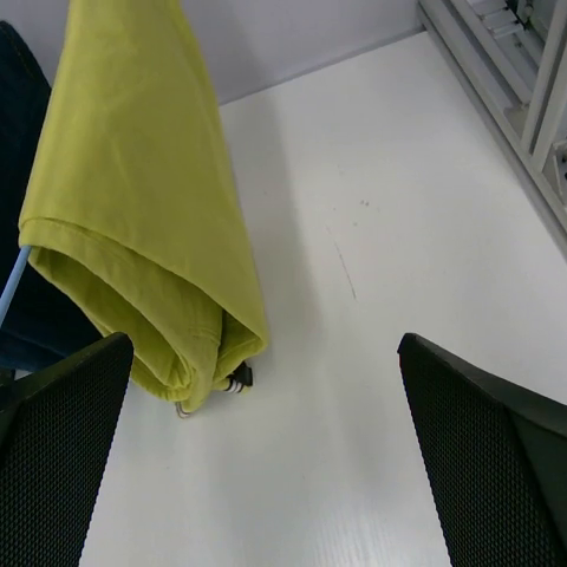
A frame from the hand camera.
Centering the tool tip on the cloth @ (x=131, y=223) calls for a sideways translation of 6.5 cm to the left.
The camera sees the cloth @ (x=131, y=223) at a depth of 22.4 cm.
